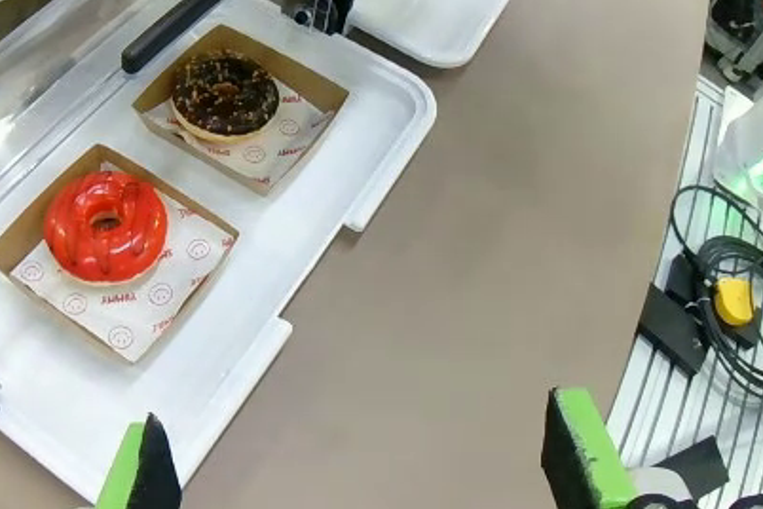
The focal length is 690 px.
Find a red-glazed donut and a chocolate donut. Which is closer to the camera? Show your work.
Red-glazed donut: pixel (105, 223), depth ≈ 49.7 cm
Chocolate donut: pixel (224, 95), depth ≈ 57.6 cm
Comparison: 49.7 < 57.6
Answer: red-glazed donut
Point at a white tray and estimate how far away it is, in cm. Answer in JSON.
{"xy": [67, 397], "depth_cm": 45.1}
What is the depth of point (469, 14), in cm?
71.7
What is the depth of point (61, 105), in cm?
38.7
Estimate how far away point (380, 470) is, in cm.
46.3
